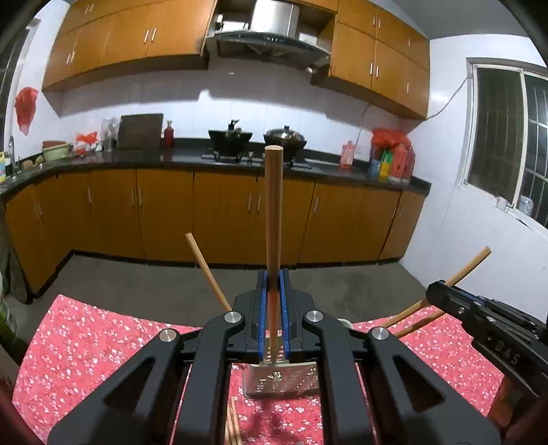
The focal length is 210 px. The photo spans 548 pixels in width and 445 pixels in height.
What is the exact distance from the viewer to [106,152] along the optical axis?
123.9 cm

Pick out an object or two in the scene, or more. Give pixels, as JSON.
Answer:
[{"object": "red tablecloth", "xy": [88, 342]}]

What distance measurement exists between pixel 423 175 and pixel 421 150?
0.853 feet

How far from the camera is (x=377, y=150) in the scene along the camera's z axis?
1.81m

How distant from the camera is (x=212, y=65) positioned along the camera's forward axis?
133.7 cm

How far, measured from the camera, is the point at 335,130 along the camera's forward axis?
5.804 feet

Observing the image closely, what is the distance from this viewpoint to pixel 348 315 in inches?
48.45

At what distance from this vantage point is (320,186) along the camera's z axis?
1355mm

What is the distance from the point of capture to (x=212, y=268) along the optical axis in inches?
58.68

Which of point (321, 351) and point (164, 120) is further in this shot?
point (164, 120)

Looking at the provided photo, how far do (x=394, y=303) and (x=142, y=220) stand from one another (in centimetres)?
190.7

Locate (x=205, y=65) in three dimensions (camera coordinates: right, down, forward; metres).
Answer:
(-0.532, -1.222, 1.255)

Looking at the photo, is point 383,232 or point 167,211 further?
point 383,232

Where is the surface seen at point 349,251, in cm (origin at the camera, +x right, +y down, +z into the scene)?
(62.5, 23.7, 166.2)

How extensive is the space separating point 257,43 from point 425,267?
2.28m

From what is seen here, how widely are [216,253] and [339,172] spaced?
1.06 m

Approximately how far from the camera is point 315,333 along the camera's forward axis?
0.234ft

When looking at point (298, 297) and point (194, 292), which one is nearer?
point (298, 297)
